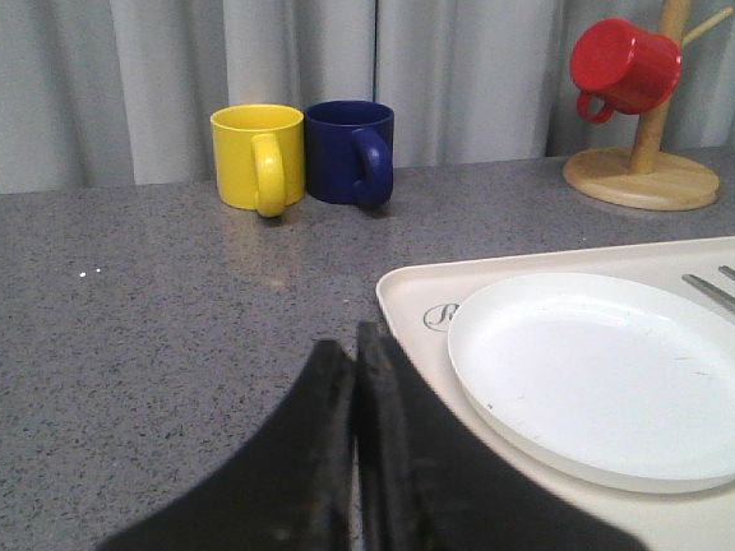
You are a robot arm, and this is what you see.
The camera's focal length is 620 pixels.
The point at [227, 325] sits 43.2 centimeters from the camera.
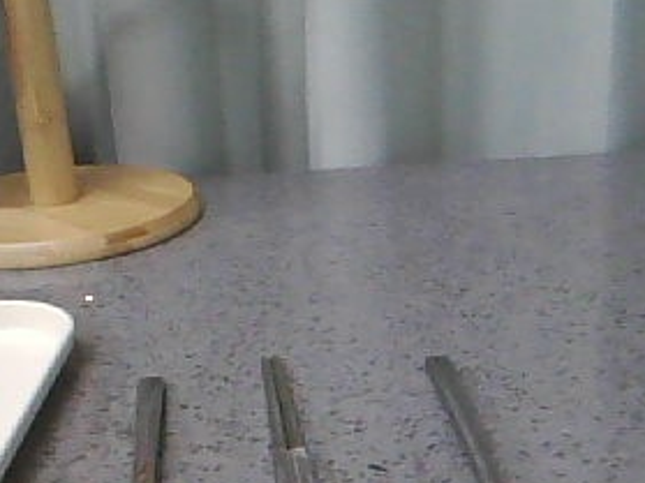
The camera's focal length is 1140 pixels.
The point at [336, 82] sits 64.4 centimeters from the camera.
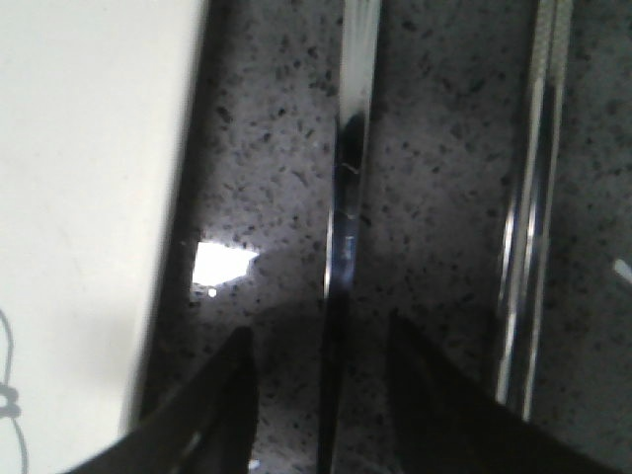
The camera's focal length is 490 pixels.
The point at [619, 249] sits 11.7 centimeters from the camera.
